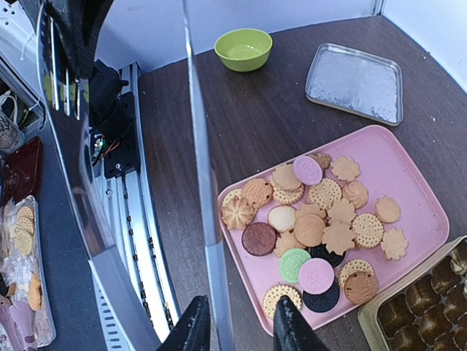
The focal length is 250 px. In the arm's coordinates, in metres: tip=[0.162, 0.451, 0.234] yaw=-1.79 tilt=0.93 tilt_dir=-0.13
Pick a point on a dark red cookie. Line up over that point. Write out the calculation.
Dark red cookie: at (260, 235)
Going straight down, the gripper lands at: (261, 302)
Offset right in the image ≈ 0.001 m
Offset up in the image ≈ 0.083 m
Image right, in the arm's axes = (cos(yaw), sin(yaw)) = (cos(-1.79), sin(-1.79)) = (-0.217, -0.976)
Image up, in the arm's axes = (-sin(yaw), cos(yaw)) = (0.976, -0.217)
Move = offset right · image right + offset up · image up = 0.001 · (-0.217, -0.976) + 0.083 · (0.976, -0.217) = (0.081, -0.019) m
Target = tip + move = (0.162, 0.451) + (0.081, -0.019) = (0.243, 0.432) m
Length of the move = √(0.081² + (-0.019)²) = 0.083 m
Already lined up (within 0.02 m)? 0.083 ≥ 0.02, so no
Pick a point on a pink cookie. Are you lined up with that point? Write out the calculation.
Pink cookie: at (317, 272)
Going straight down, the gripper lands at: (261, 302)
Offset right in the image ≈ 0.068 m
Offset up in the image ≈ 0.031 m
Image right, in the arm's axes = (cos(yaw), sin(yaw)) = (cos(-1.79), sin(-1.79)) = (-0.217, -0.976)
Image up, in the arm's axes = (-sin(yaw), cos(yaw)) = (0.976, -0.217)
Move = offset right · image right + offset up · image up = 0.068 · (-0.217, -0.976) + 0.031 · (0.976, -0.217) = (0.015, -0.073) m
Target = tip + move = (0.162, 0.451) + (0.015, -0.073) = (0.177, 0.378) m
Length of the move = √(0.015² + (-0.073)²) = 0.075 m
Lined up (within 0.02 m)? 0.075 ≥ 0.02, so no
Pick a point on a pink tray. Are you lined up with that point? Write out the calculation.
Pink tray: at (391, 175)
Going straight down, the gripper lands at: (261, 302)
Offset right in the image ≈ 0.208 m
Offset up in the image ≈ 0.159 m
Image right, in the arm's axes = (cos(yaw), sin(yaw)) = (cos(-1.79), sin(-1.79)) = (-0.217, -0.976)
Image up, in the arm's axes = (-sin(yaw), cos(yaw)) = (0.976, -0.217)
Move = offset right · image right + offset up · image up = 0.208 · (-0.217, -0.976) + 0.159 · (0.976, -0.217) = (0.110, -0.238) m
Target = tip + move = (0.162, 0.451) + (0.110, -0.238) = (0.272, 0.213) m
Length of the move = √(0.110² + (-0.238)²) = 0.262 m
Lined up (within 0.02 m)? 0.262 ≥ 0.02, so no
